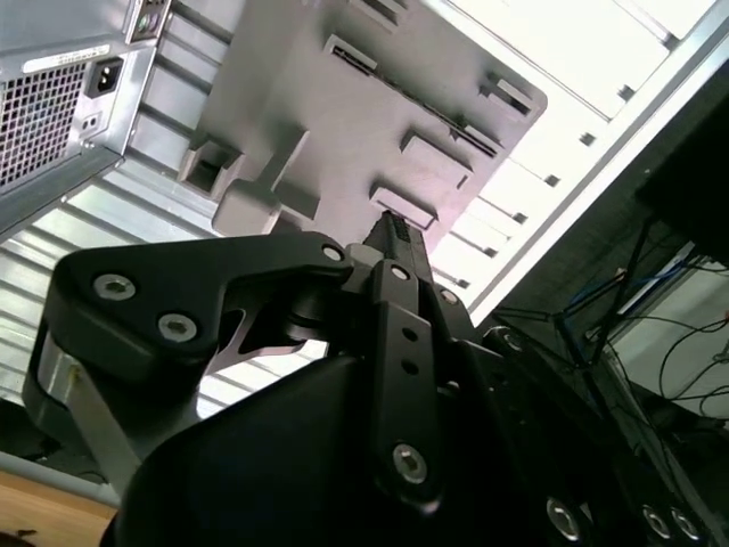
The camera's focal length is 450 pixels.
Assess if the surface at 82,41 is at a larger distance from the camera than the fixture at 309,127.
No
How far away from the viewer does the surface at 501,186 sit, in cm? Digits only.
37.1
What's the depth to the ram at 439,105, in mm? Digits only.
332
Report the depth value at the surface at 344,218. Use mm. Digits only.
384
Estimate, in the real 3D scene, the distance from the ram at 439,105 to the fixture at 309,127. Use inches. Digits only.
3.9
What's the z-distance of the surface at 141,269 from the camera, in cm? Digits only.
8.2
